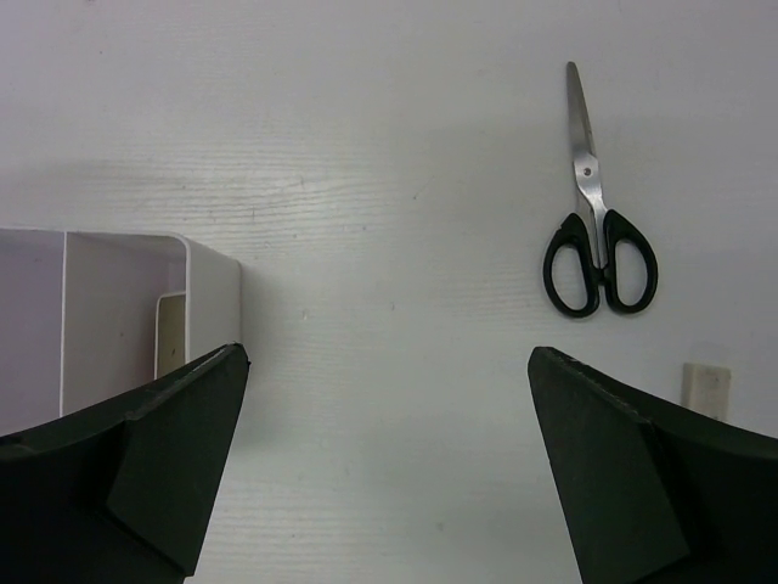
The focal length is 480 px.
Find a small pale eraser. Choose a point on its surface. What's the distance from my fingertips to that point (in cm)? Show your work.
Where the fingertips would meet: pixel (385, 357), depth: about 14.9 cm
Small pale eraser: pixel (706, 382), depth: about 26.4 cm
Forward = object depth - fingertip depth = 26.4 - 14.9 = 11.5 cm
Right of the fingertips: about 17.9 cm
Down from the fingertips: about 3.1 cm
Straight-line distance = sqrt(forward^2 + right^2 + down^2) = sqrt(11.5^2 + 17.9^2 + 3.1^2) = 21.5 cm
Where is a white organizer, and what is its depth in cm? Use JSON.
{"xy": [79, 291], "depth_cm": 21.7}
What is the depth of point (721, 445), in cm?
6.9
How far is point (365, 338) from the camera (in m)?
0.29
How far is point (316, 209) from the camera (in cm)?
29.7
